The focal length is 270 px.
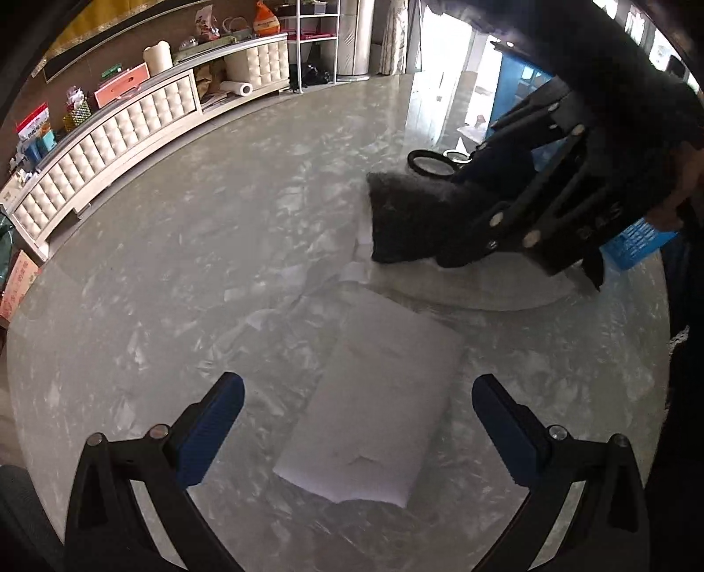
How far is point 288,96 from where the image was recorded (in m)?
1.196

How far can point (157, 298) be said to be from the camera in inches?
5.43

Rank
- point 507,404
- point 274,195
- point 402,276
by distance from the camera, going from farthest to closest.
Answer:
point 274,195
point 402,276
point 507,404

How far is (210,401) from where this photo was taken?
77 millimetres

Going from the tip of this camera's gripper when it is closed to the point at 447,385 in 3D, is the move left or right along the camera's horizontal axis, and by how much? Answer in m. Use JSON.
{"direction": "right", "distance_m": 0.048}

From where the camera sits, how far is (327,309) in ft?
0.469

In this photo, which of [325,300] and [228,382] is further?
[325,300]

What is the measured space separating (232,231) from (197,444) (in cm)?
14.1

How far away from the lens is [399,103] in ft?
0.982

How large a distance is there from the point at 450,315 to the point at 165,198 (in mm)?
244

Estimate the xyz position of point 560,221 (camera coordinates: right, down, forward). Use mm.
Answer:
(79, -28, 78)

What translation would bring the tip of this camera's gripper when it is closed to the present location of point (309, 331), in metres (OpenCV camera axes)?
(-0.022, -0.016, 0.006)

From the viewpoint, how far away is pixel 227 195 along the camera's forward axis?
0.185 m

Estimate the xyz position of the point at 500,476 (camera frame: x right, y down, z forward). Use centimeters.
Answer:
(7.6, 9.5, 10.1)

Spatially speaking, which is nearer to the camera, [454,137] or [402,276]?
[402,276]

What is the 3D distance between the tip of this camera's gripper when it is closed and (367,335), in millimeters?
17

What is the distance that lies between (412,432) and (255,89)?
1.605 meters

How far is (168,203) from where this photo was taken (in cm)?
18.0

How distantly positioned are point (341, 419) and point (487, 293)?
4.43 inches

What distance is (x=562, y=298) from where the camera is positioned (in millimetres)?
157

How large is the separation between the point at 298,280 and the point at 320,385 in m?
0.060

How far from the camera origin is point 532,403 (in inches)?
4.74

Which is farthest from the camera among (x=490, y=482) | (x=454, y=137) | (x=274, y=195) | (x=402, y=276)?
(x=454, y=137)

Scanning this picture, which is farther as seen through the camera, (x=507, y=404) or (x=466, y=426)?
(x=466, y=426)

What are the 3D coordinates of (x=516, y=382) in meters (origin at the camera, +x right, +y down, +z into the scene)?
(0.092, 0.050, 0.127)

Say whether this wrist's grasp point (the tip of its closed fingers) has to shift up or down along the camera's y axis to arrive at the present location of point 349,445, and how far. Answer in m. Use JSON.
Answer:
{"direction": "down", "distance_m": 0.034}
